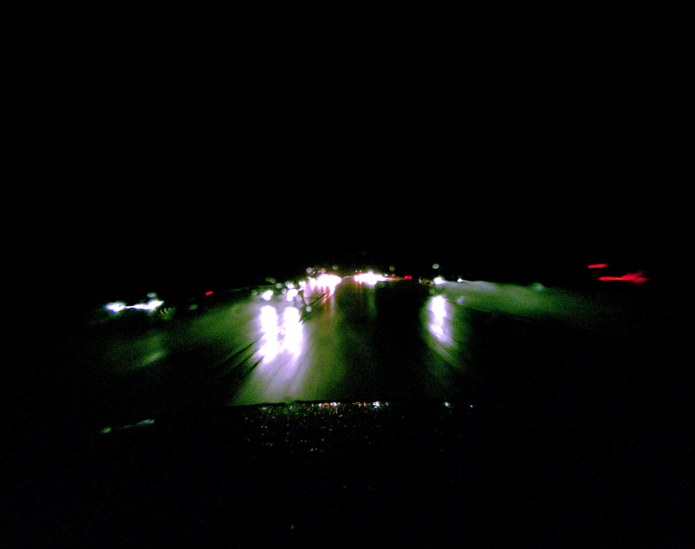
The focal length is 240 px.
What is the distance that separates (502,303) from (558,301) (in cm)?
308

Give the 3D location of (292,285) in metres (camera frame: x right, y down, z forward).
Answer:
(-3.56, 0.53, 15.33)

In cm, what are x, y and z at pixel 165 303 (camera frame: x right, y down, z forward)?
(-738, 107, 983)

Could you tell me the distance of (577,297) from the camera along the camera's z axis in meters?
11.7

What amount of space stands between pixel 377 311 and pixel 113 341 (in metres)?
9.20

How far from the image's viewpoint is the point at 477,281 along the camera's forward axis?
2160cm

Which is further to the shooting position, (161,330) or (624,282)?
(624,282)

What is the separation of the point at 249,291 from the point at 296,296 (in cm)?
2007

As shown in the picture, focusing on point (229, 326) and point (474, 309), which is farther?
point (474, 309)

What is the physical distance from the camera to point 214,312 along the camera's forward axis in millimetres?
13167

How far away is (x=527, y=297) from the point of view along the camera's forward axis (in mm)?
14966

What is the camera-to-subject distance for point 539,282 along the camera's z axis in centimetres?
1739

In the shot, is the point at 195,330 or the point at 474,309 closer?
the point at 195,330

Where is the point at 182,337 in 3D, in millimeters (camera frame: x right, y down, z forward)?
(-5163, 1862, 7565)

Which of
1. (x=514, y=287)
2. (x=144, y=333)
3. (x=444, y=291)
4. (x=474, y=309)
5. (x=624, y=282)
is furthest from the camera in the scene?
(x=444, y=291)

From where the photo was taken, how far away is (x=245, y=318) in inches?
423

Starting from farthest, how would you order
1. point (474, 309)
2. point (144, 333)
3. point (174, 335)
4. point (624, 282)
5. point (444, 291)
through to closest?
point (444, 291)
point (624, 282)
point (474, 309)
point (144, 333)
point (174, 335)

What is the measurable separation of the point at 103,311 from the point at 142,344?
32.9 ft

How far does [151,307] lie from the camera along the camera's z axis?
9423mm

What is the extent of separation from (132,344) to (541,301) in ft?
55.9

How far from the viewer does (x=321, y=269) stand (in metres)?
74.5

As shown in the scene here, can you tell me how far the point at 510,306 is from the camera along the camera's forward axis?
11121 millimetres

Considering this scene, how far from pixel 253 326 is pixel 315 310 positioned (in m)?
3.82
